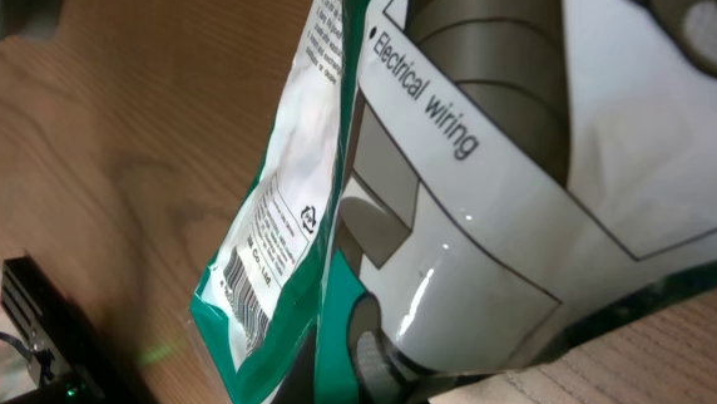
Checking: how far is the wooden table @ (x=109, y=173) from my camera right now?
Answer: around 324 mm
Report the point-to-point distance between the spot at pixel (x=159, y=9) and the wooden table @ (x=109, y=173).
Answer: around 138 mm
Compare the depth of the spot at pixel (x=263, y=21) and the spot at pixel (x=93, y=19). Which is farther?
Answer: the spot at pixel (x=93, y=19)
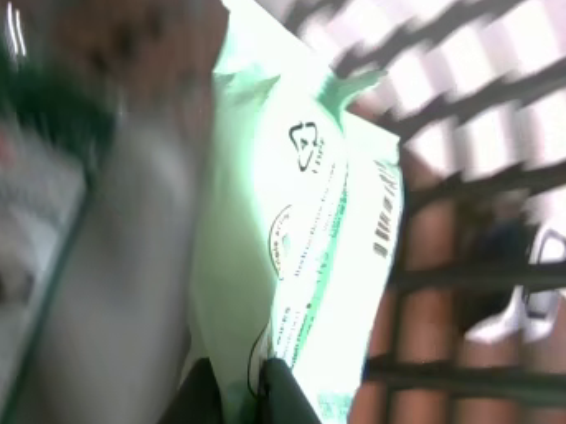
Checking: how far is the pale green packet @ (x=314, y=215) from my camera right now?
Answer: around 114 mm
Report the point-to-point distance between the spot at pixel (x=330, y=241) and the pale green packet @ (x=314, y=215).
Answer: around 8 mm
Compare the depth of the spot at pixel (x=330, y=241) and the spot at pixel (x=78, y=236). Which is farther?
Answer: the spot at pixel (x=78, y=236)
